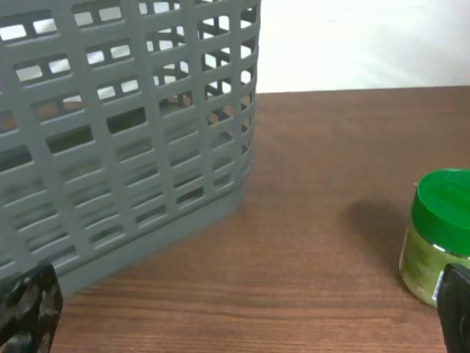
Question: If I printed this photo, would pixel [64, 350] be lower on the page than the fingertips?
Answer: Yes.

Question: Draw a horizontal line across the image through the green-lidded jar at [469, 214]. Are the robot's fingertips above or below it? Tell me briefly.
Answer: The robot's fingertips appear below the green-lidded jar at [469, 214] in the image.

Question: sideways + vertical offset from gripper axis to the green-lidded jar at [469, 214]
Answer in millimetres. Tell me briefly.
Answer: You'd move 137 millimetres right and 62 millimetres down.

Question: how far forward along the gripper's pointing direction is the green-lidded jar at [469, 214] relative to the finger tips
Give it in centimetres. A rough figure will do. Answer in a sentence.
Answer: The remaining forward travel before the fingers are even with the green-lidded jar at [469, 214] is 12 centimetres.

